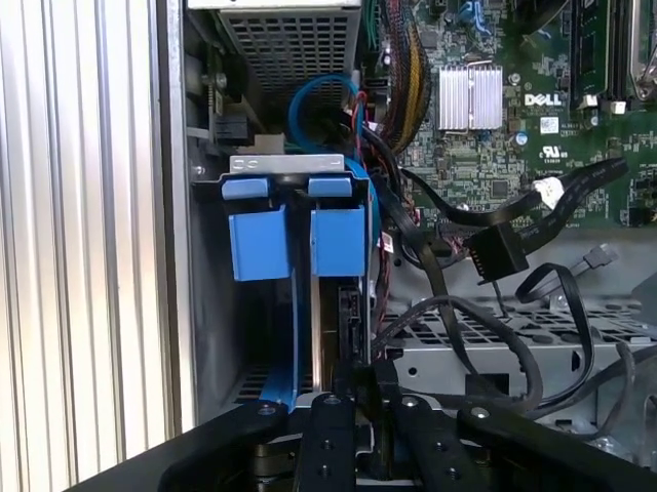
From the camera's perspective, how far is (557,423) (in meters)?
0.216

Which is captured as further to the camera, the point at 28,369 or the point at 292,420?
the point at 28,369

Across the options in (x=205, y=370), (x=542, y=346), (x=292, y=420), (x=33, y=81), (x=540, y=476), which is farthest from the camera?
(x=33, y=81)

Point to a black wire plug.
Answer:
(498, 251)

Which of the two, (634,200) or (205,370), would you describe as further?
(634,200)

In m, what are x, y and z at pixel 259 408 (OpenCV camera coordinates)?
(-0.019, 0.043, 0.110)

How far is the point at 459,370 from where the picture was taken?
219mm

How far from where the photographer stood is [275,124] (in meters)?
0.248

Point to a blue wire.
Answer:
(318, 103)

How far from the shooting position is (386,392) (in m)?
0.126

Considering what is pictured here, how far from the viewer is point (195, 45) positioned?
6.26 inches

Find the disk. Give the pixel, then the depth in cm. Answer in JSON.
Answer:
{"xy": [345, 308], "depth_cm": 16.4}

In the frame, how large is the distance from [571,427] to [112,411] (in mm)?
322

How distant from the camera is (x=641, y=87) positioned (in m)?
0.284

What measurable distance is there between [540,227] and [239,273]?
0.227 meters

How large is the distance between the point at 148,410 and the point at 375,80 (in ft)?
0.996

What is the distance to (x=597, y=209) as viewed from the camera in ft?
0.957

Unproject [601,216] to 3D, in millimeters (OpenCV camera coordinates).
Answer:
(198, -25, 292)

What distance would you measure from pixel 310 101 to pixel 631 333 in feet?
0.760

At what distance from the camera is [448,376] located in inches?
8.63
